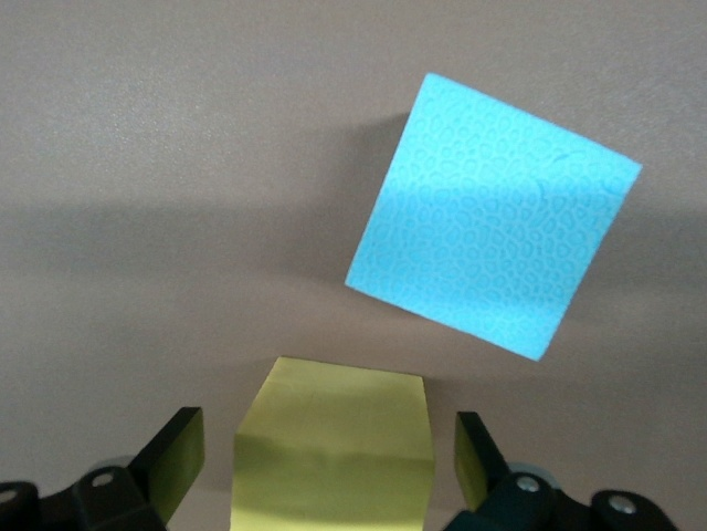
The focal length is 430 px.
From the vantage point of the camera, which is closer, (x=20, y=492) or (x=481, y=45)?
(x=20, y=492)

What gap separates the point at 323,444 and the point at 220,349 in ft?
0.264

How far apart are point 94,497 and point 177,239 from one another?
0.350 ft

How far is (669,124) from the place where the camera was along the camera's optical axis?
157 millimetres

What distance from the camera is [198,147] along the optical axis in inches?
6.77

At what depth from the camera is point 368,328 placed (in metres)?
0.181

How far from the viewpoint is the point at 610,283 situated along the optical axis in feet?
0.557

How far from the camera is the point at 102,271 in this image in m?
0.186

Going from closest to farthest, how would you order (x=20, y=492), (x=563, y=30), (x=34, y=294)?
(x=20, y=492)
(x=563, y=30)
(x=34, y=294)

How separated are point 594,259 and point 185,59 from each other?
0.179 m

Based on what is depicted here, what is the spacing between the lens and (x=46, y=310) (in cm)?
19.1

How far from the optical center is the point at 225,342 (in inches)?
7.38

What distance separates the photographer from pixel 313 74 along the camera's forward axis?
0.536ft

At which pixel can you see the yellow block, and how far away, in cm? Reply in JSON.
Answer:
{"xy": [333, 454], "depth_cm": 12.5}

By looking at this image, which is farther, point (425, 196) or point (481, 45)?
point (481, 45)

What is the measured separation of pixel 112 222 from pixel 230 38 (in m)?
0.090

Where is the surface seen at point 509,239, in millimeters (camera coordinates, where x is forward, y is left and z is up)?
(105, -38, 8)

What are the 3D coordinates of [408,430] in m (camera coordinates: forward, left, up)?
(0.139, -0.017, -0.052)
